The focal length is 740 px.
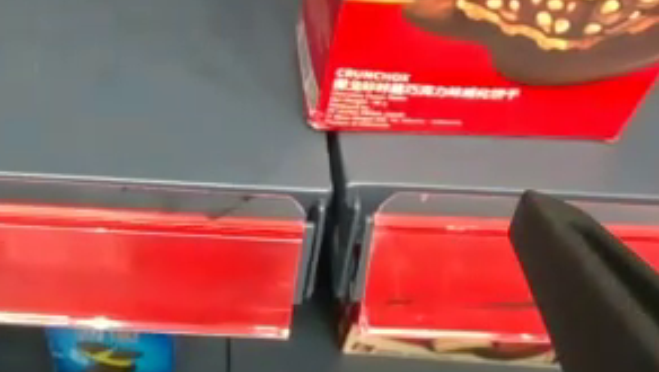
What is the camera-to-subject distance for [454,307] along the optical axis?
24.2 cm

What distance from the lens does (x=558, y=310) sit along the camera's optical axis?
11.7 cm

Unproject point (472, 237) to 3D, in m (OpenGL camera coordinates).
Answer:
(0.040, -0.015, -0.225)

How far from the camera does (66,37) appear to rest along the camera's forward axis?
0.25m

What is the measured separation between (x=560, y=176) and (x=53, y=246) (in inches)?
6.06

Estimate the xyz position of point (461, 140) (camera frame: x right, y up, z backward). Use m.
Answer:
(0.039, 0.014, -0.242)

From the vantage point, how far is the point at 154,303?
0.23 metres

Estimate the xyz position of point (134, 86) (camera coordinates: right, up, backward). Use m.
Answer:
(-0.064, 0.033, -0.236)

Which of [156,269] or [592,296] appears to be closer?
[592,296]

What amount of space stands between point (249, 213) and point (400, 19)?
67 mm

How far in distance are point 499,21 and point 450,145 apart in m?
0.04

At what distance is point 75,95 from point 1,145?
30 mm

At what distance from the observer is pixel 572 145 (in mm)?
249

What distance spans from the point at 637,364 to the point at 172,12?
208 mm

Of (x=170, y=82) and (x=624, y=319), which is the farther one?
(x=170, y=82)

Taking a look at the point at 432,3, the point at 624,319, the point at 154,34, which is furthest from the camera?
the point at 154,34

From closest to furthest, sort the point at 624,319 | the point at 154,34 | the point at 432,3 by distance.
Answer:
the point at 624,319, the point at 432,3, the point at 154,34

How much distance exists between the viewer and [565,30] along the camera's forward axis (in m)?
0.22

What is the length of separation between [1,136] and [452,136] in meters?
0.14

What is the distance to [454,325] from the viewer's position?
24.6 cm

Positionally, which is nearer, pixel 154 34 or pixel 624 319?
pixel 624 319

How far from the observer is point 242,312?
23.2cm

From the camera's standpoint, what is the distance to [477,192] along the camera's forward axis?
23.0 centimetres
